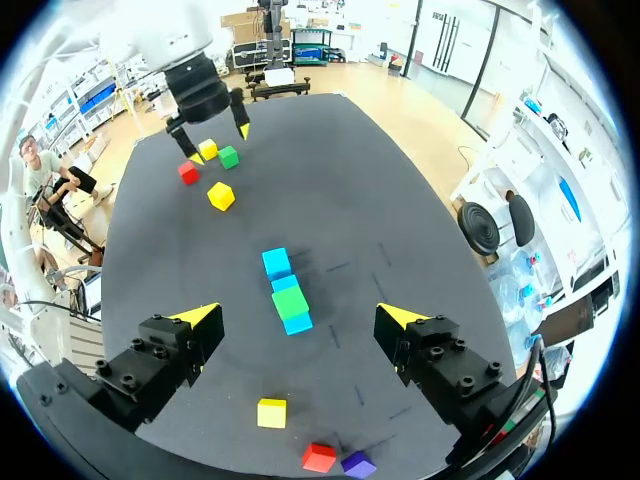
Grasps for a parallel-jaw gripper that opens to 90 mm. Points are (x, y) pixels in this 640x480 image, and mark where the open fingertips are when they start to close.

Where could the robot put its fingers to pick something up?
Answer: [[178, 182], [201, 169]]

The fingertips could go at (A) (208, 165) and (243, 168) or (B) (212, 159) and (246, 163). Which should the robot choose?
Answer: B

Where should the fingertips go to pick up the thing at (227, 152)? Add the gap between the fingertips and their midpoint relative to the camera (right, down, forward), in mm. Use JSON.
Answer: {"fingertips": [[217, 166], [240, 154]], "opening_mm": 53, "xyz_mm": [-152, -142, 382]}

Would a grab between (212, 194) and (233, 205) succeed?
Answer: Yes

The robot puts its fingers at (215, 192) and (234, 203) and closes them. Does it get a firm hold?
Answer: Yes

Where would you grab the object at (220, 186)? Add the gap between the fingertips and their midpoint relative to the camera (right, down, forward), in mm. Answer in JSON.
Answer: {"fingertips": [[218, 211], [234, 192]], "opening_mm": 44, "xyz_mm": [-130, -50, 329]}

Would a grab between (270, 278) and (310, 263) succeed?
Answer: No

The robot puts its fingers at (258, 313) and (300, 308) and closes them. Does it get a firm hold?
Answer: No

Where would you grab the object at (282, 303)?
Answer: [[270, 315], [312, 299]]

